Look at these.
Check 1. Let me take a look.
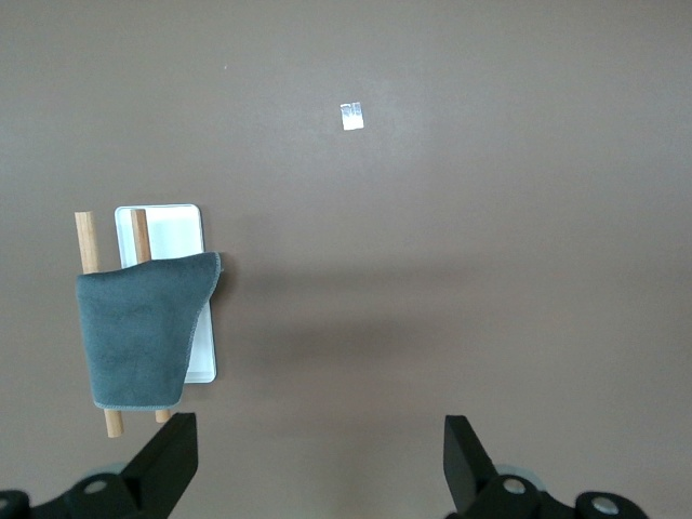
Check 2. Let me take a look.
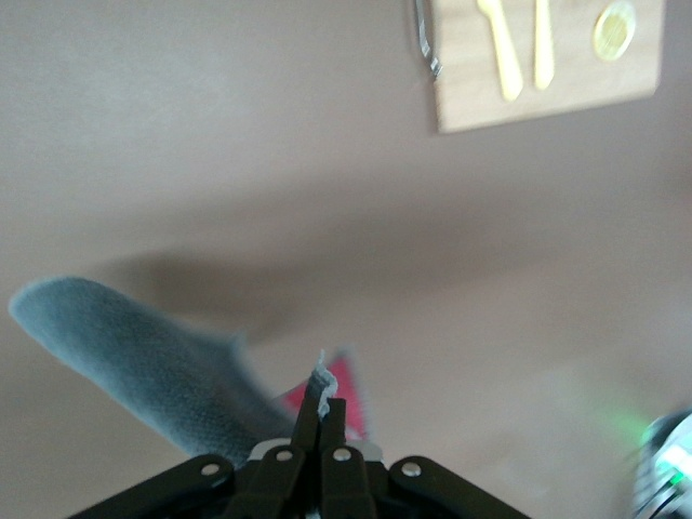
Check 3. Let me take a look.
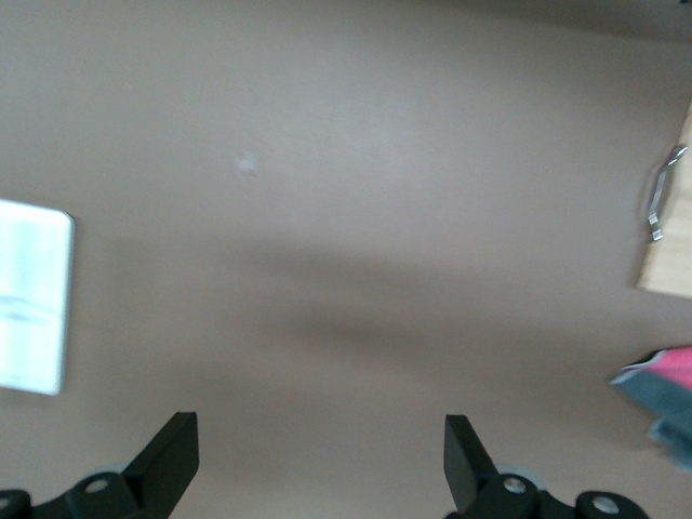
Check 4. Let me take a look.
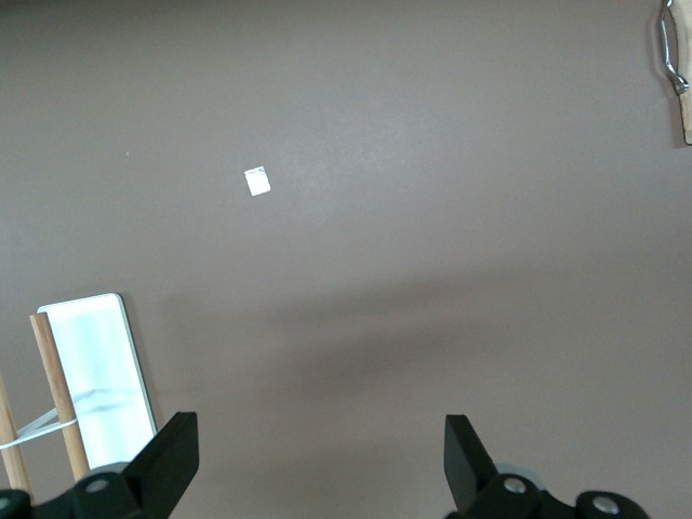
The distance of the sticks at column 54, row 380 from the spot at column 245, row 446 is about 0.236 m.
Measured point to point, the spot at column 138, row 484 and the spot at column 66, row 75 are 0.555 m apart.
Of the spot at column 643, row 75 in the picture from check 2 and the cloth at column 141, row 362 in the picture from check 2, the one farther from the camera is the spot at column 643, row 75 in the picture from check 2.
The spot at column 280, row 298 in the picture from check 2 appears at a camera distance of 0.485 m.
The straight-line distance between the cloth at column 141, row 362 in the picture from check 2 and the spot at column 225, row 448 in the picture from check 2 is 0.073 m.
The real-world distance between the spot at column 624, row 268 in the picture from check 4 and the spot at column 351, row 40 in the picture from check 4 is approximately 0.428 m.
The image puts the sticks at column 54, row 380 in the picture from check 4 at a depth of 0.426 m.
